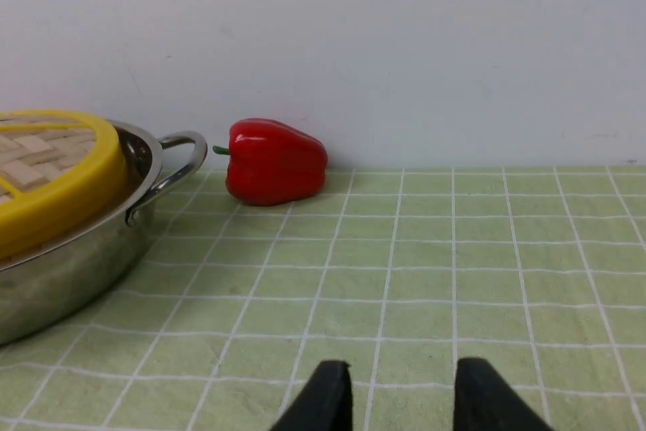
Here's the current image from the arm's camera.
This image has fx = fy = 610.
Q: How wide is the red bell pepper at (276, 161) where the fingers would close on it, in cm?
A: Roughly 8.4 cm.
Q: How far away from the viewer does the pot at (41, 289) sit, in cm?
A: The pot at (41, 289) sits about 33.7 cm away.
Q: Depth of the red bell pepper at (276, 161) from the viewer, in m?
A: Depth: 0.489 m.
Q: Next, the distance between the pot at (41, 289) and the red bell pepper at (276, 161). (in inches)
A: It's about 8.2 in.
